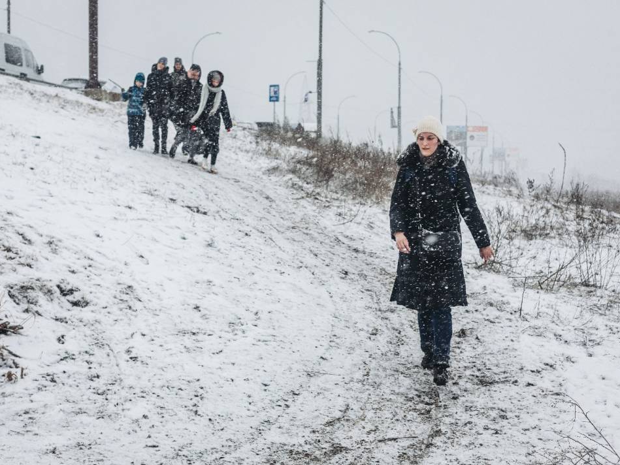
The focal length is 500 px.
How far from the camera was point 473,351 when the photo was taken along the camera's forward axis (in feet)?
14.6

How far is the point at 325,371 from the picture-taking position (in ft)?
12.8

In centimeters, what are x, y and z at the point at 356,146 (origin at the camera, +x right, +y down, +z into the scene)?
(140, -260, 1510)

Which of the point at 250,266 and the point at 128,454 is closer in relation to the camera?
the point at 128,454

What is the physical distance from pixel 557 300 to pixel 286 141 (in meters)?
13.0

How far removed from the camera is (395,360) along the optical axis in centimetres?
423

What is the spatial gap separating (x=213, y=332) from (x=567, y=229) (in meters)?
7.91

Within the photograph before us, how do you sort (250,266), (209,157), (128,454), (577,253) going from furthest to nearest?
(209,157) > (577,253) > (250,266) > (128,454)

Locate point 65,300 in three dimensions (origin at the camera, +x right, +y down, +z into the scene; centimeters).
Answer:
(-198, 55, 397)

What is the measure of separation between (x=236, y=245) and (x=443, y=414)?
3824mm

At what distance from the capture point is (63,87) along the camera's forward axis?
23.2 metres

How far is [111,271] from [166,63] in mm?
7852

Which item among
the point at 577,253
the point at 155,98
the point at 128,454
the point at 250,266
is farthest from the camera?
the point at 155,98

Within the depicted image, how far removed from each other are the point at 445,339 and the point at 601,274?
4176 mm

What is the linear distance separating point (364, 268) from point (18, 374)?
15.0ft

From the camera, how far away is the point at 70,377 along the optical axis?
10.5ft

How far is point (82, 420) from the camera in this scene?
2849mm

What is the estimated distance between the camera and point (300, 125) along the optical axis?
68.2ft

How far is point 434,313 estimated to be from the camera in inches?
151

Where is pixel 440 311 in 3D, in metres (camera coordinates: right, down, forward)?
(0.99, 0.60, 3.82)

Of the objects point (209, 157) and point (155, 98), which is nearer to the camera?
point (155, 98)

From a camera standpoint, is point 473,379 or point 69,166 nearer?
point 473,379

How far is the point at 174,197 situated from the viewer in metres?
7.84
